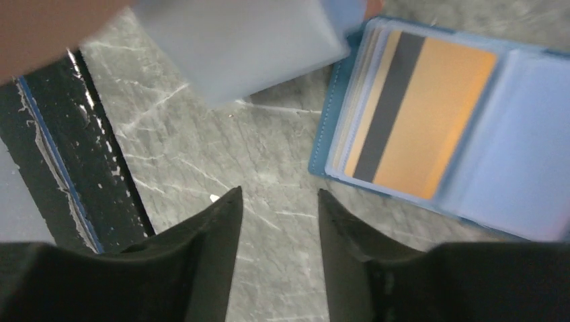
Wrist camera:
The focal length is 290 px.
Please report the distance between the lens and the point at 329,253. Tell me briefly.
The point at 329,253 sits 10.5 cm from the camera.

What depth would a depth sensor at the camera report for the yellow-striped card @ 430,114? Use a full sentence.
The image puts the yellow-striped card @ 430,114 at a depth of 15.9 cm.

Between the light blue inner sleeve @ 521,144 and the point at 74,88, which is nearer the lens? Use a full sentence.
Comparing the point at 74,88 with the light blue inner sleeve @ 521,144, the nearer to the camera is the light blue inner sleeve @ 521,144.

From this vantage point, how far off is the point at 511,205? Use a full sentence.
The z-distance from the camera to the point at 511,205 is 16.3 cm.

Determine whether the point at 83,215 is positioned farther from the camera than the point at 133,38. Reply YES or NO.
YES

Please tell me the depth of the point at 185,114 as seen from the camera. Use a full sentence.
The image puts the point at 185,114 at a depth of 21.6 cm.

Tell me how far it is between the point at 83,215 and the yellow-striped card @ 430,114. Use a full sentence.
The distance of the point at 83,215 from the yellow-striped card @ 430,114 is about 30.5 cm.

